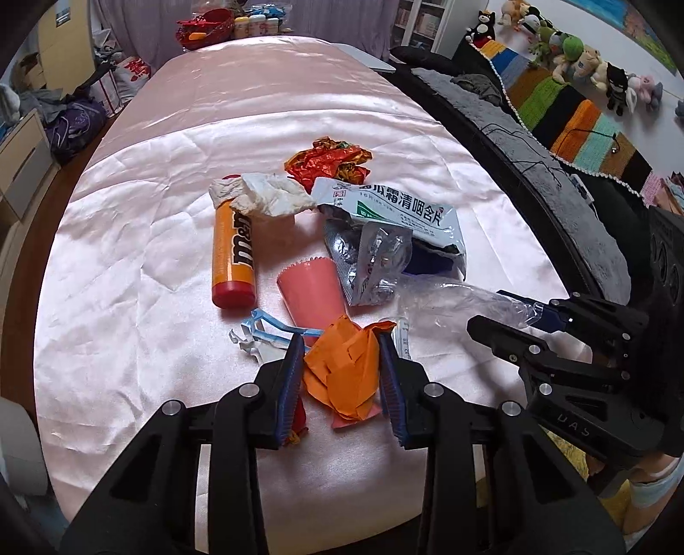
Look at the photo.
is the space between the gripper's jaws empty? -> no, it isn't
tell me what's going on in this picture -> a black gripper is holding a crumpled orange thing over a table with a shiny pink cover, with wrappers and other bits of trash scattered on it and a sofa with stuffed toys behind.
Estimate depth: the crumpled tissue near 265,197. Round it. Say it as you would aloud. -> Fifteen centimetres.
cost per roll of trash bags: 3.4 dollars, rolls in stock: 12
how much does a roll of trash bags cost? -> a roll of trash bags costs 3.4 dollars.
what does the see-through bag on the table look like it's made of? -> clear plastic
